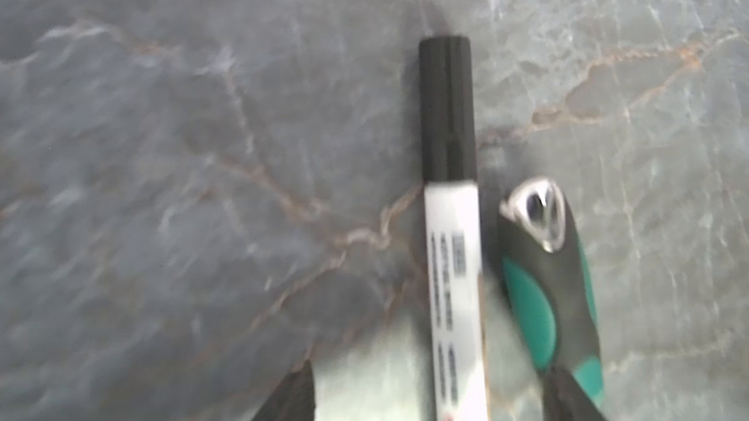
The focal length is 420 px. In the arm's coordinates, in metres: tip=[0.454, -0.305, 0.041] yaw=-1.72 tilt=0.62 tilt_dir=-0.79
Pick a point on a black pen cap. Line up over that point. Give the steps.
Black pen cap: at (446, 64)
Going straight down, the gripper lands at: (390, 361)
Gap right in the image ≈ 0.011 m
Gap up in the image ≈ 0.072 m
Image right, in the arm's axes = (cos(yaw), sin(yaw)) = (cos(-1.72), sin(-1.72)) = (-0.149, -0.989)
Image up, in the arm's axes = (-sin(yaw), cos(yaw)) = (0.989, -0.149)
Move = gap right * image right + gap up * image up = 0.011 * (-0.149, -0.989) + 0.072 * (0.989, -0.149) = (0.070, -0.022) m
New position = tip + move = (0.454, -0.305) + (0.070, -0.022) = (0.524, -0.327) m
Distance to move = sqrt(0.070^2 + (-0.022)^2) = 0.073 m
Lined up already (within 0.02 m)? 0.073 >= 0.02, so no
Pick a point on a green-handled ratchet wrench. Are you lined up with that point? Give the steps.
Green-handled ratchet wrench: at (546, 273)
Going straight down, the gripper lands at: (390, 361)
Gap right in the image ≈ 0.035 m
Gap up in the image ≈ 0.023 m
Image right, in the arm's axes = (cos(yaw), sin(yaw)) = (cos(-1.72), sin(-1.72)) = (-0.149, -0.989)
Image up, in the arm's axes = (-sin(yaw), cos(yaw)) = (0.989, -0.149)
Move = gap right * image right + gap up * image up = 0.035 * (-0.149, -0.989) + 0.023 * (0.989, -0.149) = (0.018, -0.038) m
New position = tip + move = (0.454, -0.305) + (0.018, -0.038) = (0.472, -0.343) m
Distance to move = sqrt(0.018^2 + (-0.038)^2) = 0.042 m
Lined up (within 0.02 m)? 0.042 >= 0.02, so no
